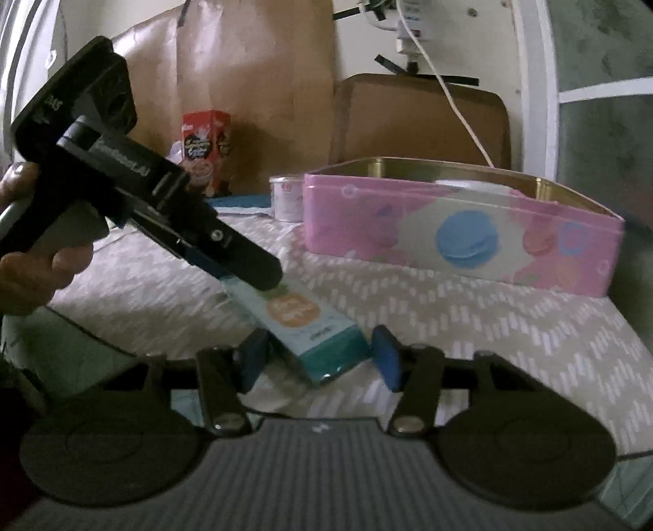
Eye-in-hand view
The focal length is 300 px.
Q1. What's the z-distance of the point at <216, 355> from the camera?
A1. 0.084 m

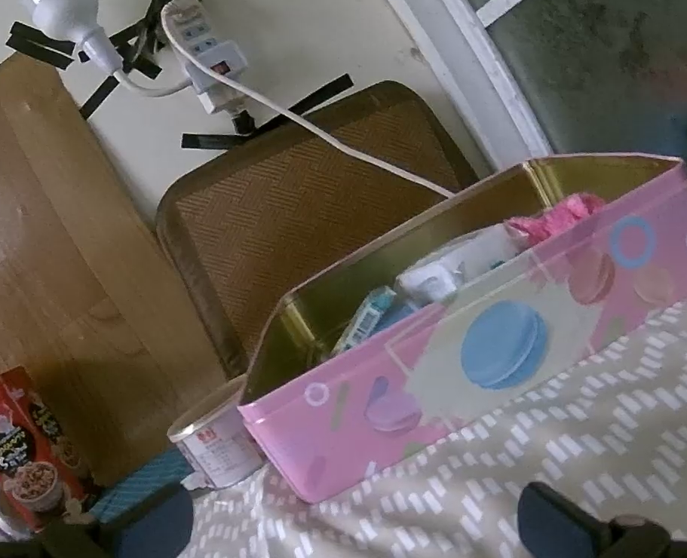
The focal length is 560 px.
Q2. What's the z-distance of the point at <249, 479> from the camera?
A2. 0.367 m

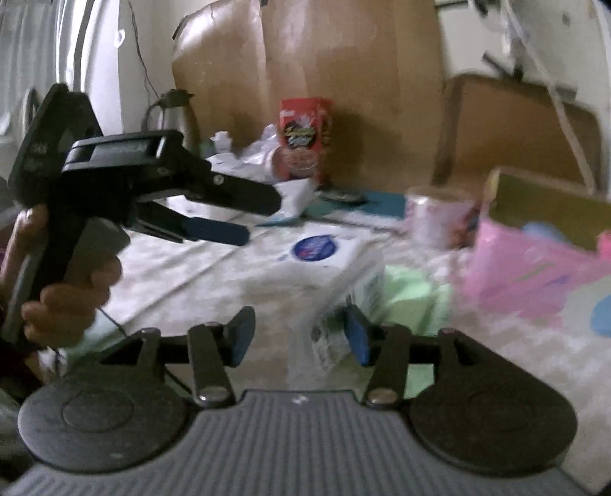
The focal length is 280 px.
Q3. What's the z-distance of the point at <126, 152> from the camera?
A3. 0.117 m

